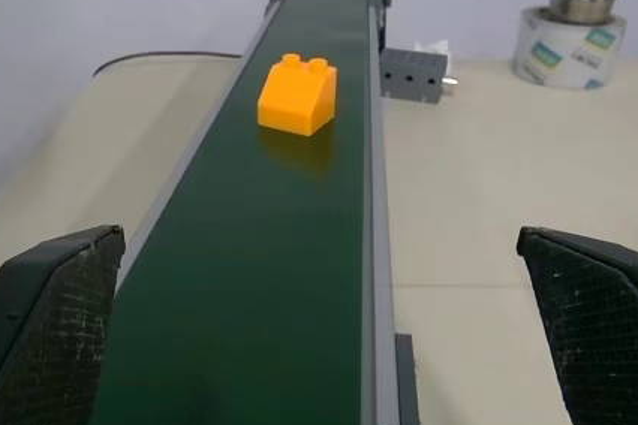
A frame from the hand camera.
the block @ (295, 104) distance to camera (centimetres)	28
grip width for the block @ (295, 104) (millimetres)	35
